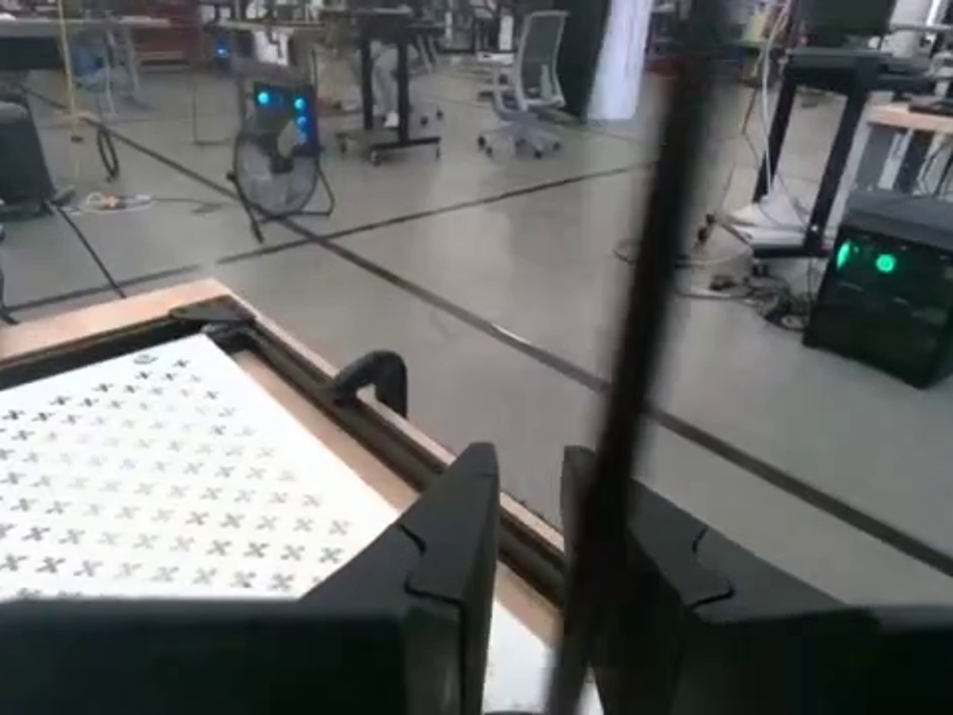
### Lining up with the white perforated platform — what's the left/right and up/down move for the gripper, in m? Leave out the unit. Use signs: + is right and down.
[-0.127, 0.057]

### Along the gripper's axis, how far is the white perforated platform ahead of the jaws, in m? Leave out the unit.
0.093

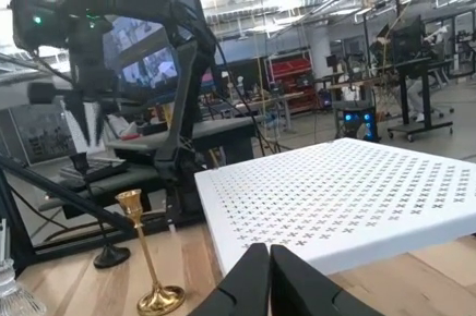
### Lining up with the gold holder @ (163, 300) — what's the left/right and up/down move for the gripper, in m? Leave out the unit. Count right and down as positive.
[-0.107, 0.239]

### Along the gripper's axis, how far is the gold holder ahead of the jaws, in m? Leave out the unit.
0.302

